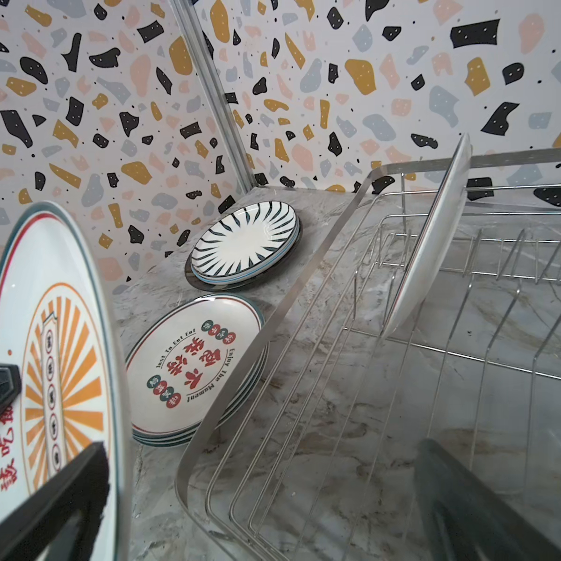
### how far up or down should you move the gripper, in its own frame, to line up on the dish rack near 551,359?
Down: 9.6 cm

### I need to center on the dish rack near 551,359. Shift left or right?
Right

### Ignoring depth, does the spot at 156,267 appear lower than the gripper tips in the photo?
No

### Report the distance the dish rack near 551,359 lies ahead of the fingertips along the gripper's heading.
15.2 cm

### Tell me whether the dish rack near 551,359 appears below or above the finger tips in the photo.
Above

